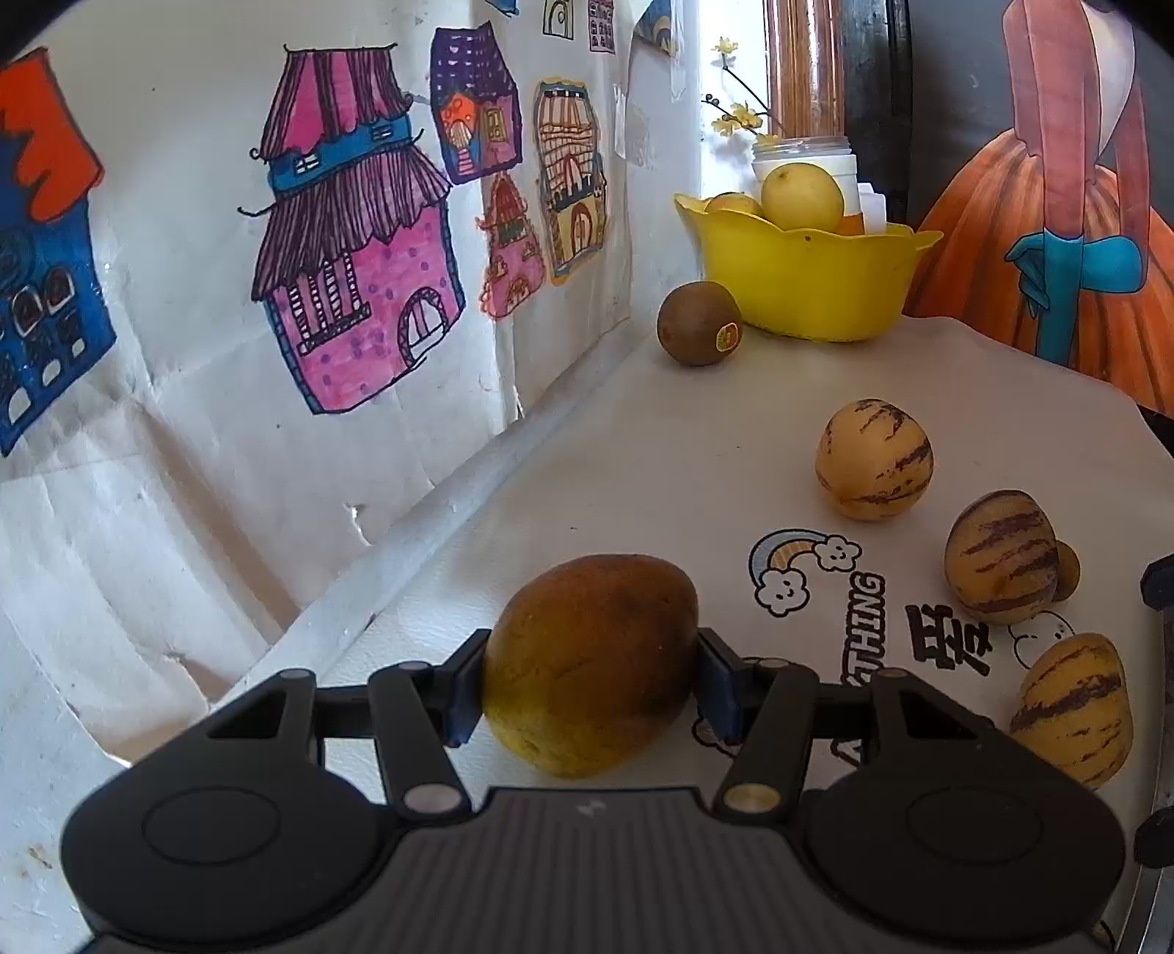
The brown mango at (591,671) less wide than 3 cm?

no

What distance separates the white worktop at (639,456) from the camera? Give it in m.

0.267 m

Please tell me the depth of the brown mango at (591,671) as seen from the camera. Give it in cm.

11.7 cm

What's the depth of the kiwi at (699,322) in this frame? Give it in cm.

32.9 cm

